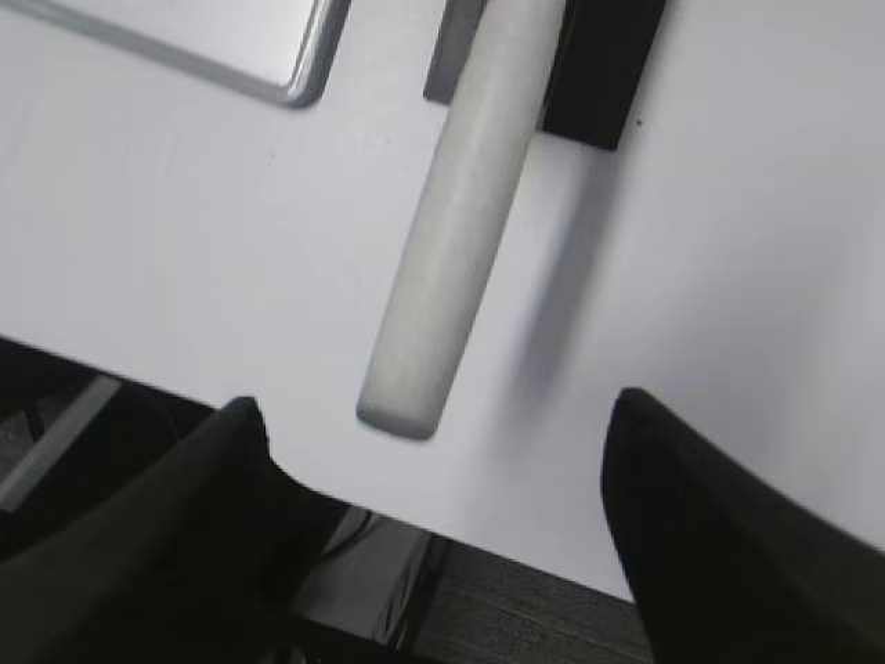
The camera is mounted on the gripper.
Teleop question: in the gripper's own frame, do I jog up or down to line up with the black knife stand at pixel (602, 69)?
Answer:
up
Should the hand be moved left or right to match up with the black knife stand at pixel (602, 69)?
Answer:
right
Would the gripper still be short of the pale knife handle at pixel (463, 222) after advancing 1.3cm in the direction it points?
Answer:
Yes.
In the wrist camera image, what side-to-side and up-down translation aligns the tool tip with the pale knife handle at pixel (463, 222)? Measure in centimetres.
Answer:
right by 0.5, up by 3.4
